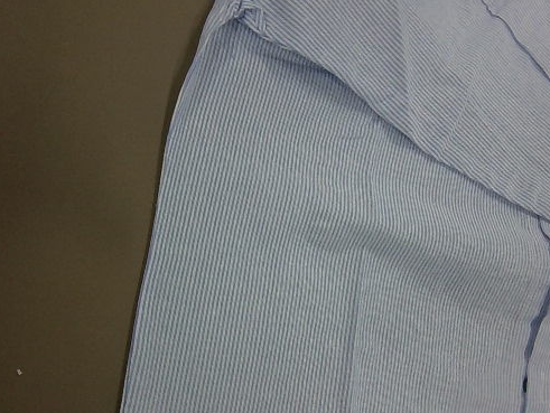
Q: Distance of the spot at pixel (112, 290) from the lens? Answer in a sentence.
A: The range from the camera to the spot at pixel (112, 290) is 0.275 metres.
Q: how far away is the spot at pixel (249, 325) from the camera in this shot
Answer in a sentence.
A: From where the picture was taken, the spot at pixel (249, 325) is about 0.296 metres away.
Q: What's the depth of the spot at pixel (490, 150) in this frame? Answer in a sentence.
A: The spot at pixel (490, 150) is at a depth of 0.371 metres.
